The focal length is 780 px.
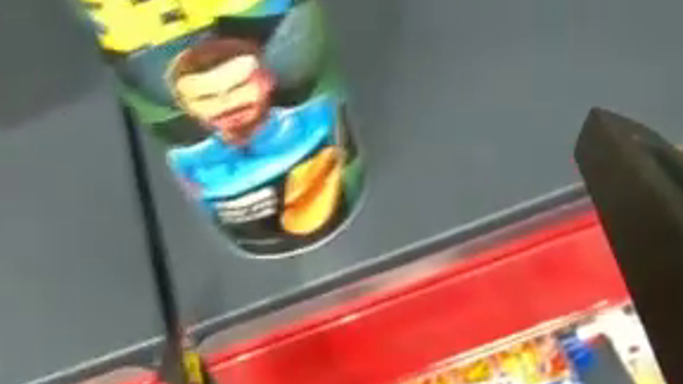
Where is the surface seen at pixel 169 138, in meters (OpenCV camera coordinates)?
(-0.049, -0.015, 0.213)

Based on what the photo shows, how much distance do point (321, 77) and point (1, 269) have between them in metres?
0.164

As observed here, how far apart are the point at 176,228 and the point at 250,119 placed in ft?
0.308

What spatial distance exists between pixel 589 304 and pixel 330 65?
124mm

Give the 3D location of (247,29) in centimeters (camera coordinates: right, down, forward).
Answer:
(-2.3, -3.9, 18.2)

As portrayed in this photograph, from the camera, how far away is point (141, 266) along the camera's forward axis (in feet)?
0.917

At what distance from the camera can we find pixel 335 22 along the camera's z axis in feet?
1.086

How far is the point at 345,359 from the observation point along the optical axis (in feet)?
0.856

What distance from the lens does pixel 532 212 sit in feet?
0.864

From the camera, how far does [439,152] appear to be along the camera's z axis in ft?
0.929

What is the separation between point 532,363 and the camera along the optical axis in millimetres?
612

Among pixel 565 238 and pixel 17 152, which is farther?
pixel 17 152

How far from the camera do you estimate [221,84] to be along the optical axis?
0.630 feet

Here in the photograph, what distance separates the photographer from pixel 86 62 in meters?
0.349

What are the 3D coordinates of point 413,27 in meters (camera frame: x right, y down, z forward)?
(0.028, -0.067, 0.321)

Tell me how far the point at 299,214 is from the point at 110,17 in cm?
10.0

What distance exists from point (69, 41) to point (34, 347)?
0.527ft

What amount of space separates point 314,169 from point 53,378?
118 millimetres

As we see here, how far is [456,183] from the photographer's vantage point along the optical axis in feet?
0.899

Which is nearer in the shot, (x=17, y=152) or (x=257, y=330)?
(x=257, y=330)
